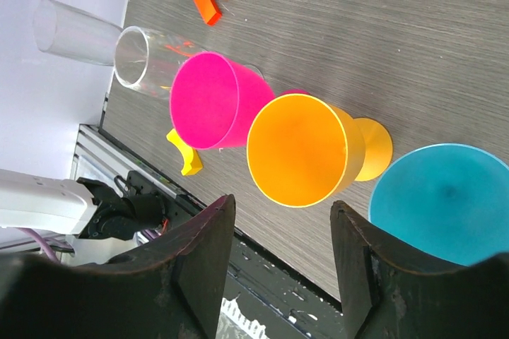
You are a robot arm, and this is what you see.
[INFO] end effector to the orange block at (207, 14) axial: 39.1 centimetres
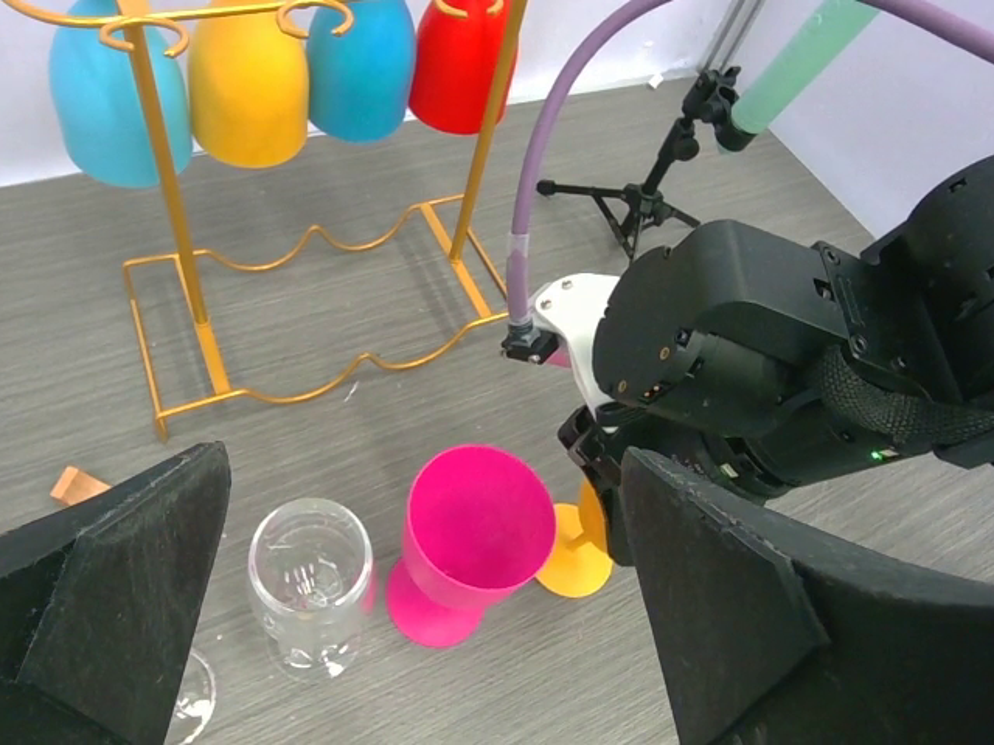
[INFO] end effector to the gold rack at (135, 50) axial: 25.7 centimetres
